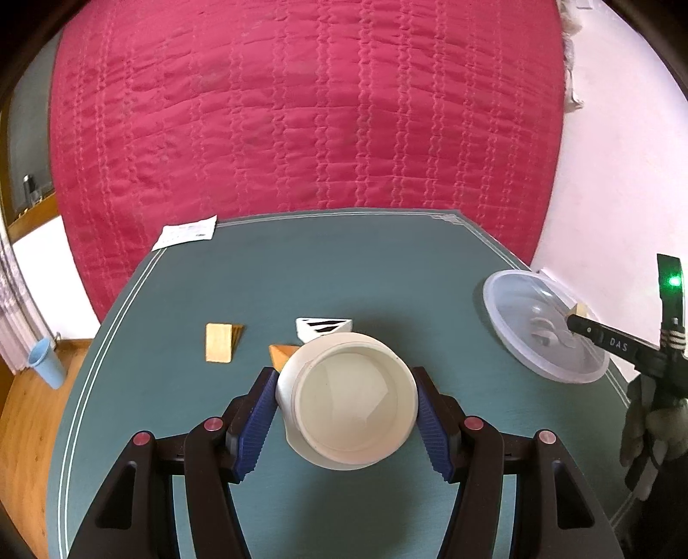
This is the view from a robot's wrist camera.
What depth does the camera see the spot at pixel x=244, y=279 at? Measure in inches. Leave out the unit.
14.9
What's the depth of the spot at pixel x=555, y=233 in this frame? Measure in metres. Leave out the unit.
0.787
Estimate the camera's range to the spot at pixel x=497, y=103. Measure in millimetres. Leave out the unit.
515
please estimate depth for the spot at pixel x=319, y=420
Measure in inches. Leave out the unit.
3.8
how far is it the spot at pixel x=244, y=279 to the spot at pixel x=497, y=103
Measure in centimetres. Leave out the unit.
82.0
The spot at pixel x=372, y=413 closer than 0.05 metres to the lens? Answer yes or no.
No.
